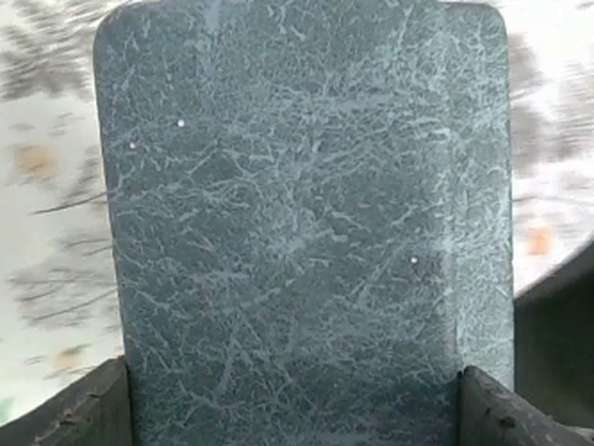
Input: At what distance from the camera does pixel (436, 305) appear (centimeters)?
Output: That's 13.3 centimeters.
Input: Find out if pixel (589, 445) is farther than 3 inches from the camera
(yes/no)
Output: Yes.
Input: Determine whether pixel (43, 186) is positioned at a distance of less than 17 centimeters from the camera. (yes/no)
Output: No.
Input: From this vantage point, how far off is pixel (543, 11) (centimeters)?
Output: Approximately 54.5 centimeters.
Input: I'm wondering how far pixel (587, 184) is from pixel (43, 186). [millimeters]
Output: Roughly 422 millimeters.
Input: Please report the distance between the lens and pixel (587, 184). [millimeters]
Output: Pixel (587, 184) sits about 559 millimeters away.
